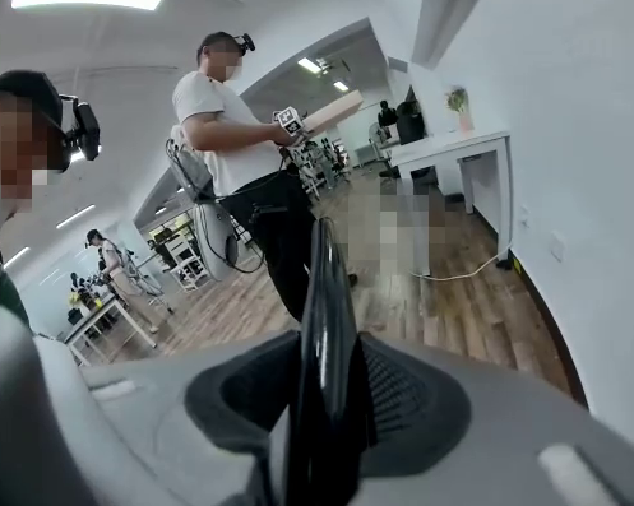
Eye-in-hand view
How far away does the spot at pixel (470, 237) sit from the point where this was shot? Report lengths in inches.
Roughly 47.9 in from the viewpoint.

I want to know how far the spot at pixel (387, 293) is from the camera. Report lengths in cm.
121.2 cm from the camera.

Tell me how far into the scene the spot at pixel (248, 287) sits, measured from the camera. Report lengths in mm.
I'd estimate 2233 mm.

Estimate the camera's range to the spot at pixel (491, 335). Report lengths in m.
0.647 m, roughly.

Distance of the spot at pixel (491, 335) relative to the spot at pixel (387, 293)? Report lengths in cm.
Approximately 66.0 cm.

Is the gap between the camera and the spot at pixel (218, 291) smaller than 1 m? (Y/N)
N

